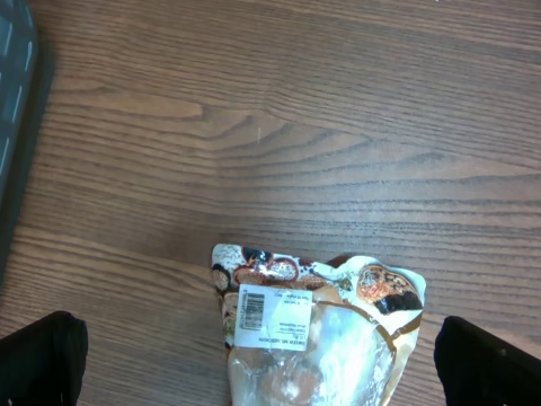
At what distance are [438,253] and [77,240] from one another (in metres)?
0.277

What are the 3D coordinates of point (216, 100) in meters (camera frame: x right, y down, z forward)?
(-0.042, -0.080, 0.287)

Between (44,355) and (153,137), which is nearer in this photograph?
(44,355)

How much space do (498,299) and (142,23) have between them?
348mm

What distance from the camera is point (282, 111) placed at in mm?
286

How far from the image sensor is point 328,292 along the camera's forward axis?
0.819ft

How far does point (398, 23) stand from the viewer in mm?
290

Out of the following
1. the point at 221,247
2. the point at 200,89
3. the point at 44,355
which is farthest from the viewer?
the point at 200,89

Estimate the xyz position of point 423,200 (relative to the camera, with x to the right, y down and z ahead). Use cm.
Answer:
(11.5, -0.2, 28.0)

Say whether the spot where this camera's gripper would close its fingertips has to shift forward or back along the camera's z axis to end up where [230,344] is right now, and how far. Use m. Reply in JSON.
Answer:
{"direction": "forward", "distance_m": 0.150}

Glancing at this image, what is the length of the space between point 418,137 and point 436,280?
0.356ft

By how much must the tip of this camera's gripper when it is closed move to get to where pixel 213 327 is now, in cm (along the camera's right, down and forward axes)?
(-3.9, 6.0, 17.9)

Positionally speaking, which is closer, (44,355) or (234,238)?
(44,355)

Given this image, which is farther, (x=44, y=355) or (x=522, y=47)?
(x=522, y=47)

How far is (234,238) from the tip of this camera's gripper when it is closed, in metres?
0.185

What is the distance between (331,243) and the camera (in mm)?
278

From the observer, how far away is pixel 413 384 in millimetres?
269

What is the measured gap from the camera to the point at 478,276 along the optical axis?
275 mm

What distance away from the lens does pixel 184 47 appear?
0.952 ft

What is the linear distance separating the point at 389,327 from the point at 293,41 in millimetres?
225

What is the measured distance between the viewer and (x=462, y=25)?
0.290 m

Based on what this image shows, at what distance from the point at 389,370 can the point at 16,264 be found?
0.954 feet

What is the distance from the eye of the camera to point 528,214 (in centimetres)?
27.8

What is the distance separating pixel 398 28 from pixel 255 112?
5.14 inches

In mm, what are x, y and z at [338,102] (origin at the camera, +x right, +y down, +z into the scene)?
(53, -78, 286)

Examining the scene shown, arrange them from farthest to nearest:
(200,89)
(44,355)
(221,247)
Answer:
(200,89)
(221,247)
(44,355)

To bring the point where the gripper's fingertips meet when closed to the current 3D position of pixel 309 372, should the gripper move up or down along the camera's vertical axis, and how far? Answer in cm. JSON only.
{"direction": "down", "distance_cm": 8.1}
